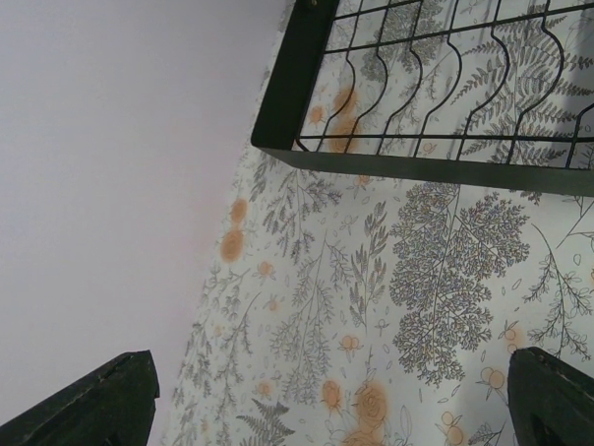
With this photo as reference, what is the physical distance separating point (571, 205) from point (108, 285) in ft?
1.348

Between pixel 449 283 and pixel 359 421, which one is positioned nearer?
pixel 449 283

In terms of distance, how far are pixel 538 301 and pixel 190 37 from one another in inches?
16.47

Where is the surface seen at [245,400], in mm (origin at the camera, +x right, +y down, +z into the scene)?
(-50, 172, 417)

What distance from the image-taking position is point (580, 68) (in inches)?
10.83

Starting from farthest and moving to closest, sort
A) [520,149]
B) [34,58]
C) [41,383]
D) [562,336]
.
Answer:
1. [41,383]
2. [34,58]
3. [520,149]
4. [562,336]

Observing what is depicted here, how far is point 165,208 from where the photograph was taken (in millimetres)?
469

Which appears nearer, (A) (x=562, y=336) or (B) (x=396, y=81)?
(A) (x=562, y=336)

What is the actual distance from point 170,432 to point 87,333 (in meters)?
0.153

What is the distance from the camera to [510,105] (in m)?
0.303

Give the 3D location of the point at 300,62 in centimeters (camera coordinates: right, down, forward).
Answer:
(0.4, -15.4, 40.9)

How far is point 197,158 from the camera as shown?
48.8cm

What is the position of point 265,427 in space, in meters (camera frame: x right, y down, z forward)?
(-0.029, 0.187, 0.391)

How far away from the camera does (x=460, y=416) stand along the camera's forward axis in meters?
0.276

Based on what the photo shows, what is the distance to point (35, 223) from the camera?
384 mm

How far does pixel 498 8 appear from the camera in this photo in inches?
12.92

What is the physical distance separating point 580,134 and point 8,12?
1.448 feet

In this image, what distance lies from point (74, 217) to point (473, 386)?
36.8 centimetres

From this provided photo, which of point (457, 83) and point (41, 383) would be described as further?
point (41, 383)

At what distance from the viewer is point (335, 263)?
38.2 centimetres

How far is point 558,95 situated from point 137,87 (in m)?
0.374

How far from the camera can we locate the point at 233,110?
0.513 meters

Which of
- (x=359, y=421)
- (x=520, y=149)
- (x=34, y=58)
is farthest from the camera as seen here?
(x=34, y=58)
